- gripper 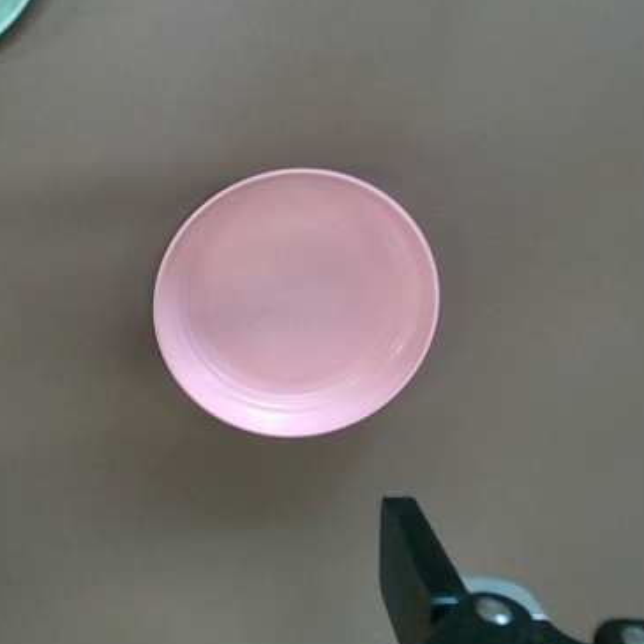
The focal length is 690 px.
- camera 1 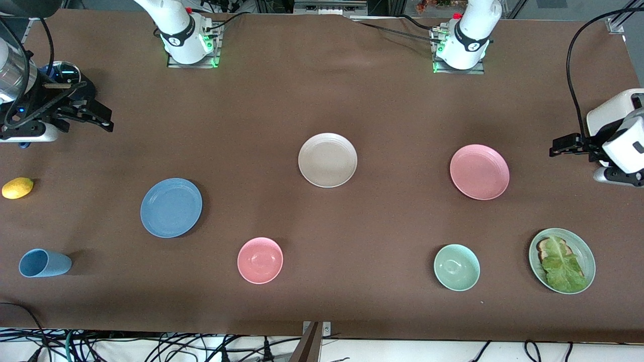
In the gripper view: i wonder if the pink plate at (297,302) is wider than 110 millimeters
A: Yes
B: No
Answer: A
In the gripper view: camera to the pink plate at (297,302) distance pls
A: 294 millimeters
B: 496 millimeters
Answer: B
